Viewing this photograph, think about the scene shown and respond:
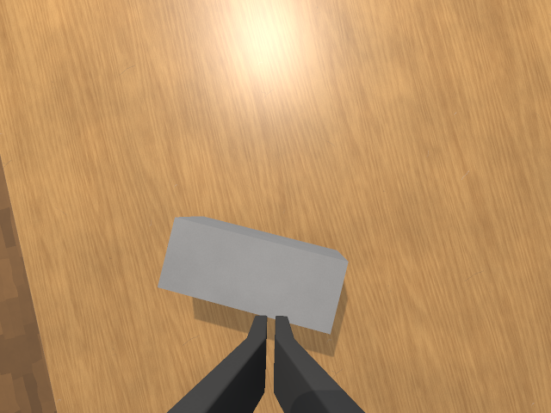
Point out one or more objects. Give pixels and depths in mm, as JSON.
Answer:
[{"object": "block", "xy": [254, 271], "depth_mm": 225}]

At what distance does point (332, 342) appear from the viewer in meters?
0.29

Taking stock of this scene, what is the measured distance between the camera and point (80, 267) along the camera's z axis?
0.30 metres

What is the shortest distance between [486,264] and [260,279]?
186mm

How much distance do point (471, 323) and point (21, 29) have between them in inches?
17.95

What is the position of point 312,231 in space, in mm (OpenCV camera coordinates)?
(30, 20, 289)

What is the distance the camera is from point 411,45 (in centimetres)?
28.7

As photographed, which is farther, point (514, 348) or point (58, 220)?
point (58, 220)

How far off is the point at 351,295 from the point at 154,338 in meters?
0.17

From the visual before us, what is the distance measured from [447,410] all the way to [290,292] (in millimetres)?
176

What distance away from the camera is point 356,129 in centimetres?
28.8

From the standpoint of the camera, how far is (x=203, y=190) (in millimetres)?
296

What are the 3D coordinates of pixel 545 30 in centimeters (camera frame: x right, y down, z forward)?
(21.5, -14.0, 28.0)

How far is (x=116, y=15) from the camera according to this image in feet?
1.00

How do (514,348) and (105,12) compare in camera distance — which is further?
(105,12)

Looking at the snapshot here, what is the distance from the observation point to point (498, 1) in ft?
0.93

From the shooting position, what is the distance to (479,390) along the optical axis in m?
0.28
